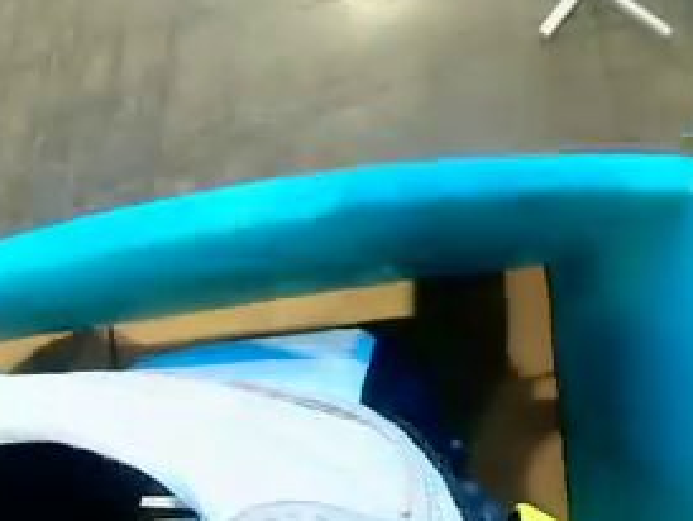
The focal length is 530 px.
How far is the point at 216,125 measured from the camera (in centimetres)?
111.3

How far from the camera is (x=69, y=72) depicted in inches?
46.78

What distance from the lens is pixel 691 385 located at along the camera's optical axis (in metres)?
0.105

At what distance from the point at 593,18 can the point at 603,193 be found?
122.0 centimetres

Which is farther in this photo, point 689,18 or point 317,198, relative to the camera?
point 689,18

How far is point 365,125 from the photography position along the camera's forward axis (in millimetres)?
1076

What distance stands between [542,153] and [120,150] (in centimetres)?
92.9

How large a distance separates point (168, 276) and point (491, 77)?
1.059 m

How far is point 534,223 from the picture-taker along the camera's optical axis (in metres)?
0.128

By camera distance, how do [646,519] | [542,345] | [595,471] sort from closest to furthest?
[646,519], [595,471], [542,345]

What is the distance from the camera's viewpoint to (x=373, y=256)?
16.0cm

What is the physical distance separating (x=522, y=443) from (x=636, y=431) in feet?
0.285

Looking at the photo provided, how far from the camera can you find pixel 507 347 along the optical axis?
8.89 inches

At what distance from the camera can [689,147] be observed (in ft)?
3.265

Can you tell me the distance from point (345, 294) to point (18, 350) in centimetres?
18.7

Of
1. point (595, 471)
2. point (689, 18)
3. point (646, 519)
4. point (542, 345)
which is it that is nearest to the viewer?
point (646, 519)

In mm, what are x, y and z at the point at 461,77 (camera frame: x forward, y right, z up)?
(1071, 229, 394)

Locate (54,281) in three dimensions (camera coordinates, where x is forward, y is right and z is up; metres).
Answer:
(0.129, -0.080, -0.004)

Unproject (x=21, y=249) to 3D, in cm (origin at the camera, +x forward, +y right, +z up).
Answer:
(11.1, -7.9, 0.5)

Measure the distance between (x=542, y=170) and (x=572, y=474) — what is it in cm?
16.9

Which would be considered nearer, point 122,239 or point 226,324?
point 122,239

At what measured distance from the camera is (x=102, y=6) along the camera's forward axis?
121.1 cm
